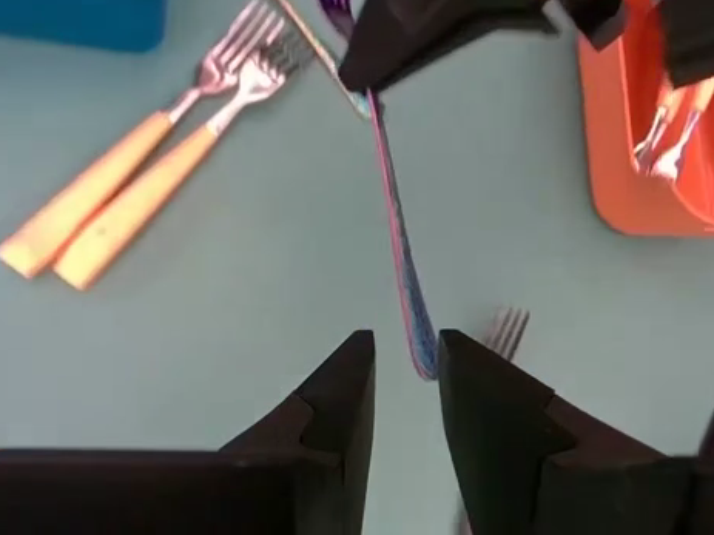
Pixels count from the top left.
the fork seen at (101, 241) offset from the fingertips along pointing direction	0.143 m
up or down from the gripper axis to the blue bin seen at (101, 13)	up
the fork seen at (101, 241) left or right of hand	left
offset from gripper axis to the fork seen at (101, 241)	0.140 m to the left / 0.020 m down
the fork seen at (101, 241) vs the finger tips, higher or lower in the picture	higher
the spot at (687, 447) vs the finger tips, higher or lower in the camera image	lower
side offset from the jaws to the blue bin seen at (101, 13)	0.141 m to the left
